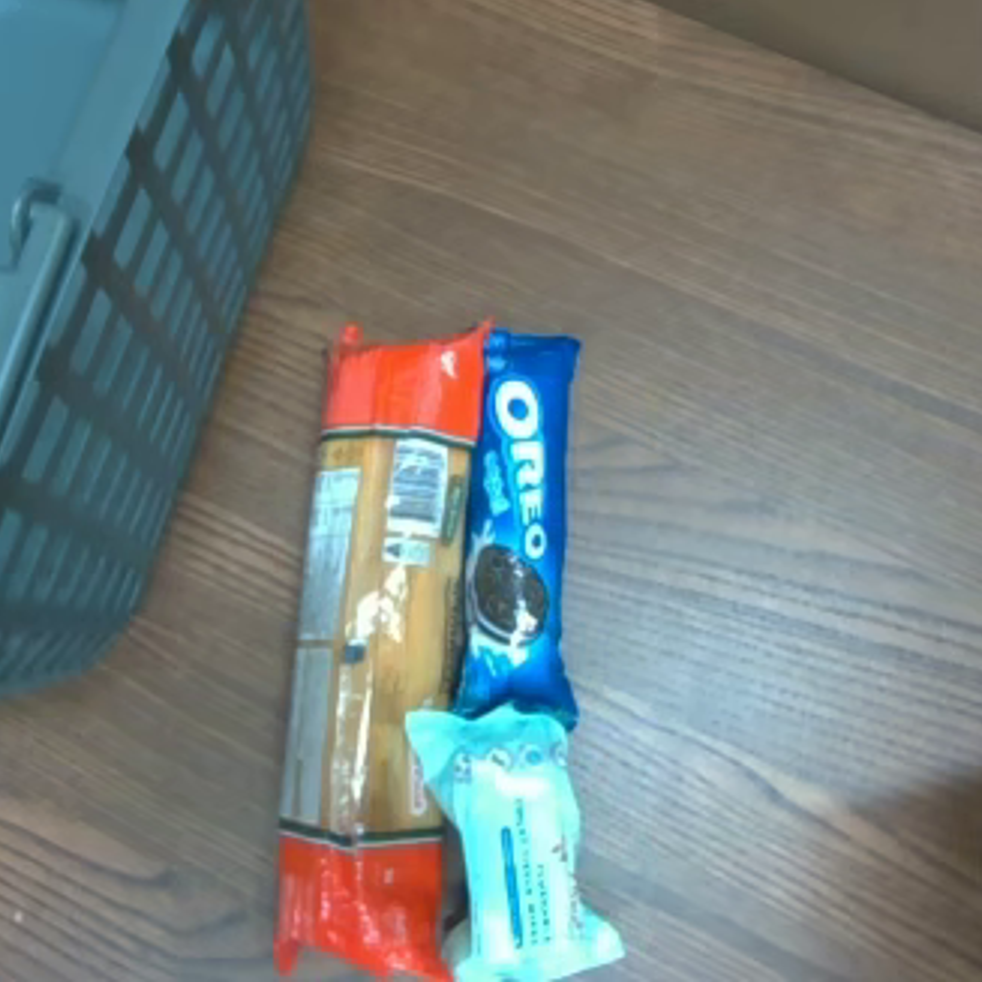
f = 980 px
Would the gripper's fingertips be short of the orange cracker pack at column 376, row 665 after a 400 mm push forward? Return a boolean.
false

Compared to the blue Oreo pack at column 515, row 512, is the orange cracker pack at column 376, row 665 down or up on screen?
down

From the camera's view, to reach the teal packet at column 530, row 938, which way must the orange cracker pack at column 376, row 665 travel horizontally?
right

